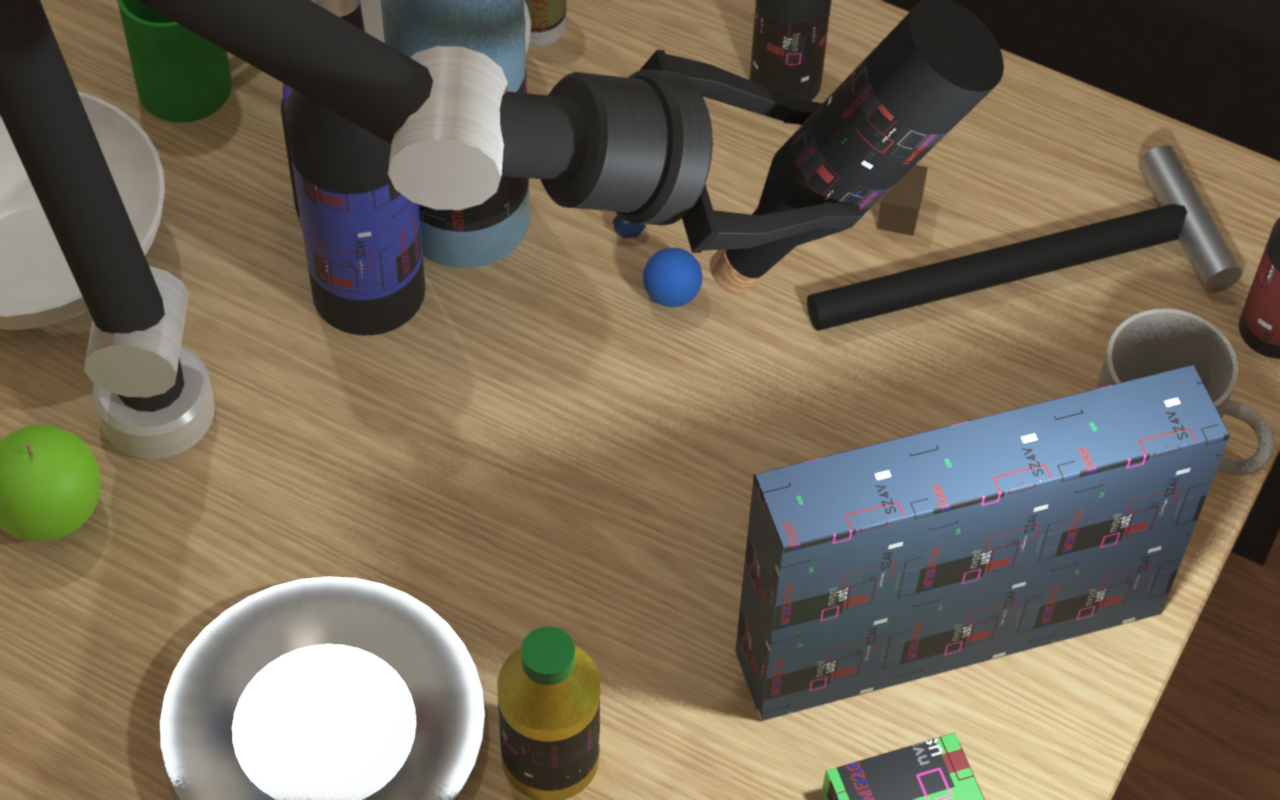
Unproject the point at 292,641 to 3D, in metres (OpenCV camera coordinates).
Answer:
(-0.212, 0.147, 1.561)

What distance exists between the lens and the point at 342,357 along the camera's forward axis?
1.687 metres

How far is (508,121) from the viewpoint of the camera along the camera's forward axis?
1.290 metres

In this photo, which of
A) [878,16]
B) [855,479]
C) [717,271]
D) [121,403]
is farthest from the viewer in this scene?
[878,16]

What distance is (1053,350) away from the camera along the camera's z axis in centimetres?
170.1

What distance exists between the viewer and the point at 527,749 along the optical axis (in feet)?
4.788

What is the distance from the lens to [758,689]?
1.527m

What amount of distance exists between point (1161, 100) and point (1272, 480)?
50.5 cm

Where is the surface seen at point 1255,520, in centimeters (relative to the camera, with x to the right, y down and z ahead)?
(63.1, 12.3, 262.4)

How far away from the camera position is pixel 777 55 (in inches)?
69.69

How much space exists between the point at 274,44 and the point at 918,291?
582 mm

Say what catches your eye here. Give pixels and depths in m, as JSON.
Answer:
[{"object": "plate", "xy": [323, 699], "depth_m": 1.542}, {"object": "hammer", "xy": [1051, 253], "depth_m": 1.716}]

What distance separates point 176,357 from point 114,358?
3.8 centimetres

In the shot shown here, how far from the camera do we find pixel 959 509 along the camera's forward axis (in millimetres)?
1397

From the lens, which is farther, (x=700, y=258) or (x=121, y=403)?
(x=700, y=258)

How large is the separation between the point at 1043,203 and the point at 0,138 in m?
0.716

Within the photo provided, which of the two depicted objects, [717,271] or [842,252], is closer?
[717,271]

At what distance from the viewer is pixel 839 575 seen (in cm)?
141.8
